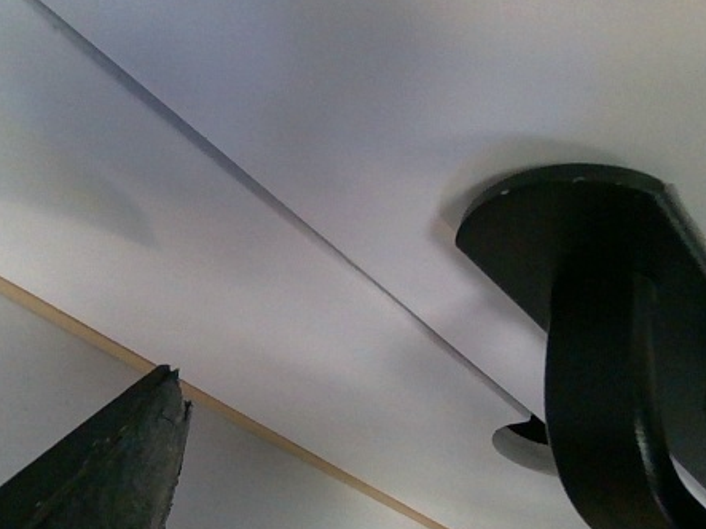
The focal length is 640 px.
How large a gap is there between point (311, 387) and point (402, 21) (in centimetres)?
11.3

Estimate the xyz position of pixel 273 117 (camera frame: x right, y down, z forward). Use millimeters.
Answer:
(-10, -19, 83)

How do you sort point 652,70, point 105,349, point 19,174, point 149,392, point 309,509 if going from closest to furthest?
point 652,70 < point 149,392 < point 19,174 < point 105,349 < point 309,509

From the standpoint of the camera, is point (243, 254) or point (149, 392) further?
point (243, 254)

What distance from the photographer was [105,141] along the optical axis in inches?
3.79

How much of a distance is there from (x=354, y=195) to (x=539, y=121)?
0.097ft

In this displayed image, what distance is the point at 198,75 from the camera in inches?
3.16

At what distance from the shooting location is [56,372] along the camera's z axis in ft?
0.574

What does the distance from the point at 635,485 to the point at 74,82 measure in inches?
3.52

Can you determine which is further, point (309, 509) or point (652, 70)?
point (309, 509)

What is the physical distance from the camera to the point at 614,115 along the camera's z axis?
0.231 feet

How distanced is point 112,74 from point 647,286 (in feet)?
0.246

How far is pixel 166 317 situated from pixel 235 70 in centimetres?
8.6

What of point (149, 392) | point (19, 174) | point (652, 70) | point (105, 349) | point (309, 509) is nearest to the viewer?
point (652, 70)

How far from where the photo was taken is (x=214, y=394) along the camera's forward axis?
192 millimetres

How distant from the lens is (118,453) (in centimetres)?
7.8

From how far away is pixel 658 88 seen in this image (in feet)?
0.217

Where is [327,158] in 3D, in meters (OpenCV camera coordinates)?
(-0.003, -0.015, 0.088)

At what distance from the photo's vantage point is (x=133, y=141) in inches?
3.74

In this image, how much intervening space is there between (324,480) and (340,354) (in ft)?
0.367

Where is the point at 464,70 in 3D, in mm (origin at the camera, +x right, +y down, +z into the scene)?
(12, -22, 71)

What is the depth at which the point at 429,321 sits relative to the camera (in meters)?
0.120
